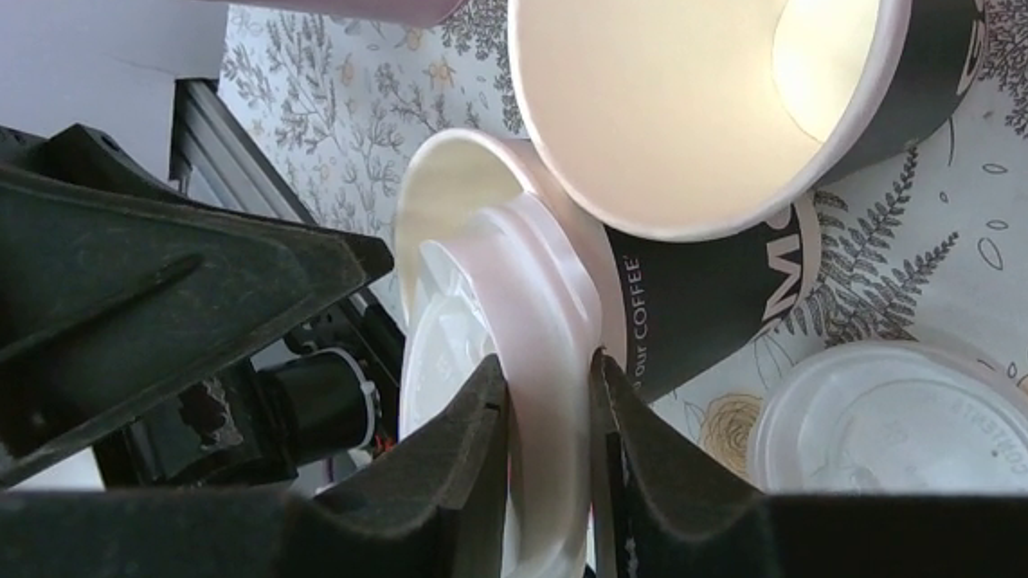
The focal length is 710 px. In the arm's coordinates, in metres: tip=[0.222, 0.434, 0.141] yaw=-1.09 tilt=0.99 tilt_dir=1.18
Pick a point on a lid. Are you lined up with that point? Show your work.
Lid: at (875, 416)
Where the gripper would land, going straight down: (671, 334)
Gap right in the image ≈ 0.028 m
Gap up in the image ≈ -0.034 m
Image right, in the arm's axes = (cos(yaw), sin(yaw)) = (cos(-1.09), sin(-1.09)) = (0.462, -0.887)
Image up, in the arm's axes = (-sin(yaw), cos(yaw)) = (0.887, 0.462)
Move = gap right · image right + gap up · image up = 0.028 · (0.462, -0.887) + (-0.034) · (0.887, 0.462) = (-0.017, -0.041) m
New position = tip + move = (0.222, 0.434) + (-0.017, -0.041) = (0.205, 0.393) m
Distance to move = √((-0.017)² + (-0.041)²) = 0.044 m
Lined up (within 0.02 m)? 0.044 ≥ 0.02, so no
